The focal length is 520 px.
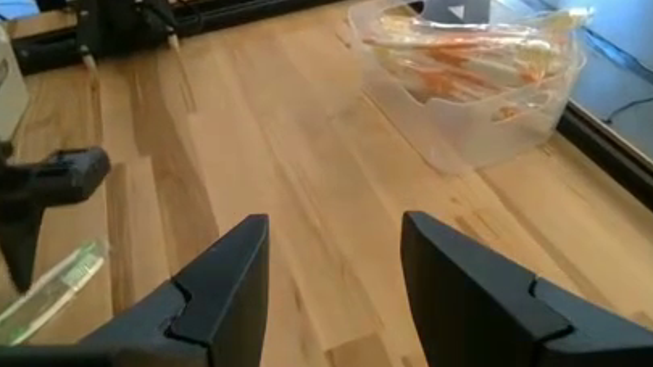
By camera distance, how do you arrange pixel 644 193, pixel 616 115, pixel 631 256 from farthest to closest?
pixel 616 115 → pixel 644 193 → pixel 631 256

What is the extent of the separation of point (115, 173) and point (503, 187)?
0.345 metres

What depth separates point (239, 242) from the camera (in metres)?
0.089

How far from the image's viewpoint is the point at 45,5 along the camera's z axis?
2.887ft

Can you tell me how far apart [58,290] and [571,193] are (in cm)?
40.6

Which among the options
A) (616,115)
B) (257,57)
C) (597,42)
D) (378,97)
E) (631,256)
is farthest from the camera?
(597,42)

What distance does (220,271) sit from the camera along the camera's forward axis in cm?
7.7

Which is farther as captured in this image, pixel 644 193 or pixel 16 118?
pixel 16 118

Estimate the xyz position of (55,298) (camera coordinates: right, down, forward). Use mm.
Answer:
(-200, 85, 380)

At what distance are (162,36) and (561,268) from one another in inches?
20.20

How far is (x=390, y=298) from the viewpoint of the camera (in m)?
0.372

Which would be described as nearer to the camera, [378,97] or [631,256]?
[631,256]

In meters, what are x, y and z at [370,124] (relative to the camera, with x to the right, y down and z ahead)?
(0.042, -0.058, 0.508)

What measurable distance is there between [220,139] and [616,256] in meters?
0.346

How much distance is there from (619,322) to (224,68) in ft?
1.890

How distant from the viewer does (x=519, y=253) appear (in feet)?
1.292

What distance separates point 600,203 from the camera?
423 mm

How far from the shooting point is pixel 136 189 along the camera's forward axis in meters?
0.462

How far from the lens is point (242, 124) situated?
51.9cm

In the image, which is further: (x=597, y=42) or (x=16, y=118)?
(x=597, y=42)

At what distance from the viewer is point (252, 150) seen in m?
0.492

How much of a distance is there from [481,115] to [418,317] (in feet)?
1.098

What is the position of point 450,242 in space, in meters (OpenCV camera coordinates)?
(0.021, 0.010, 0.091)
